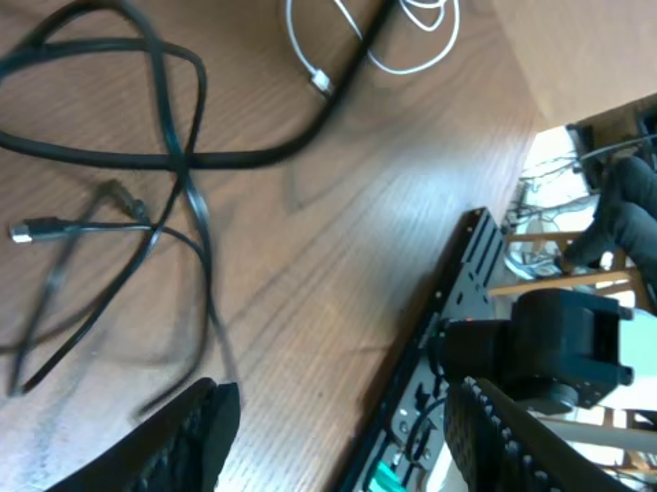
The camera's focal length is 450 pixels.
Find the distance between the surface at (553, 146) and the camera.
The surface at (553, 146) lies at roughly 291.4 cm from the camera.
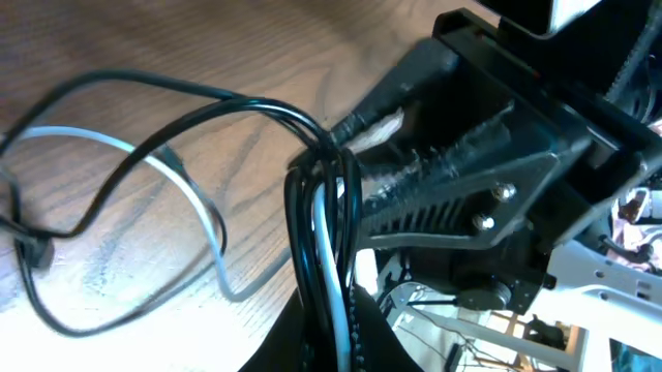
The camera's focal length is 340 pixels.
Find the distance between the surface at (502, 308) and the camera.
The surface at (502, 308) lies at roughly 30.8 cm from the camera.
